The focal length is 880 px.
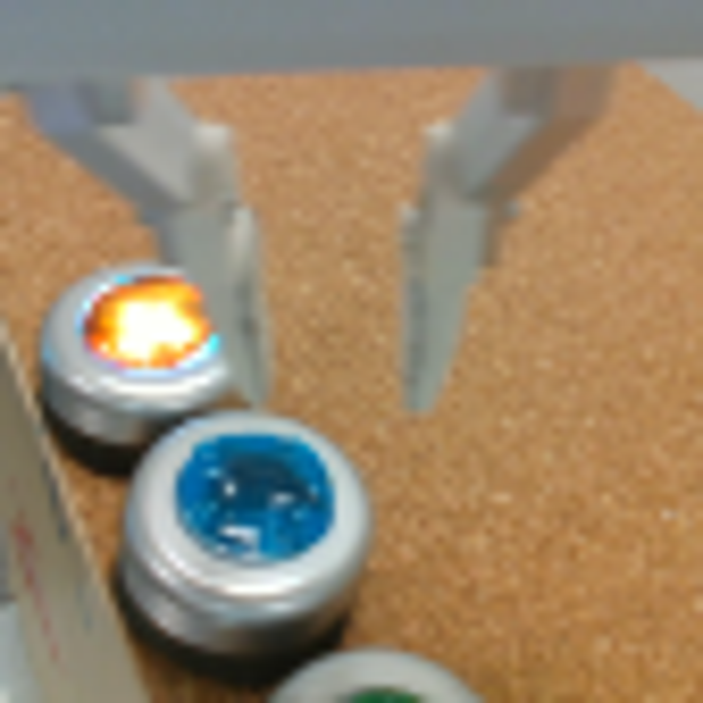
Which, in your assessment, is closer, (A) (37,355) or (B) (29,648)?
(A) (37,355)

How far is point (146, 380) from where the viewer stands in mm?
267

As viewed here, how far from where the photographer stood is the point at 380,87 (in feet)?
1.616

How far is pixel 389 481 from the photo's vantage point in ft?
0.986

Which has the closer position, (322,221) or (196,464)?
(196,464)

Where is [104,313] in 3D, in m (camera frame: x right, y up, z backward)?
(-0.080, 0.012, -0.278)

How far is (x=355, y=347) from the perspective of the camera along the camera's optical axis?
0.344 metres

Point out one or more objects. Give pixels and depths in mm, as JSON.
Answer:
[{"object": "green button", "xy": [389, 682], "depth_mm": 215}, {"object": "blue button", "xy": [246, 514], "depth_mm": 233}, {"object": "orange button", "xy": [146, 338], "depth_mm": 273}]

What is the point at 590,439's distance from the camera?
329 millimetres

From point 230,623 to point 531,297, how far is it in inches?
8.39

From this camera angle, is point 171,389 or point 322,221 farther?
point 322,221

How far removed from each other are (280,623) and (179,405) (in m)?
0.076

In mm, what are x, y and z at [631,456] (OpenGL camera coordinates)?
(100, -38, -326)

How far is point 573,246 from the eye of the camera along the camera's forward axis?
16.28 inches

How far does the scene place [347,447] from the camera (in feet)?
1.011

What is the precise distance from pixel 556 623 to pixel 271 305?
0.162 metres

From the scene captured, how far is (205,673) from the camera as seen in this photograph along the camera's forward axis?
0.240m

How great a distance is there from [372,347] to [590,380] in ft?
0.288
